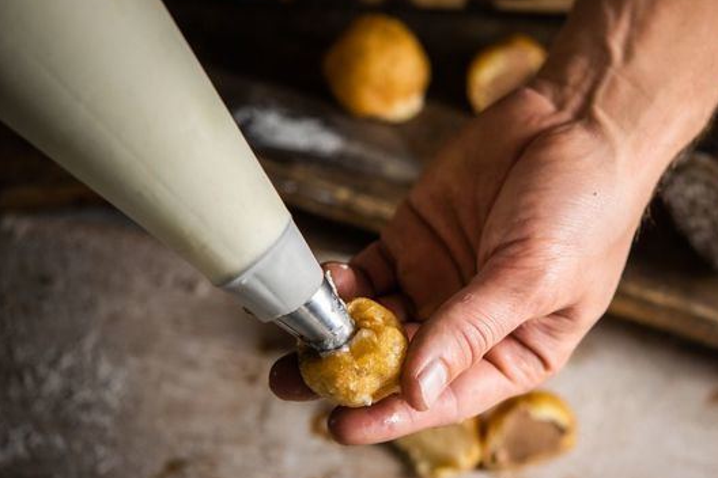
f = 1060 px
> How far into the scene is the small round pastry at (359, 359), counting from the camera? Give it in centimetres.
Looks like 35.8 cm.
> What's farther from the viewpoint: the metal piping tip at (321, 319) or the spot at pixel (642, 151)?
The farther one is the spot at pixel (642, 151).
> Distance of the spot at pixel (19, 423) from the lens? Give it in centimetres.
Roughly 51.7 cm from the viewpoint.
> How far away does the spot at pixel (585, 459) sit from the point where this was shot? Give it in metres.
The camera is 0.532 m from the spot at pixel (585, 459).
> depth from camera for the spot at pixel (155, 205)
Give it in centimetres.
Depth: 27.9 cm.
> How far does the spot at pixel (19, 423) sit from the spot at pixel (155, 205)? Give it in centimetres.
Estimated: 28.5 cm.
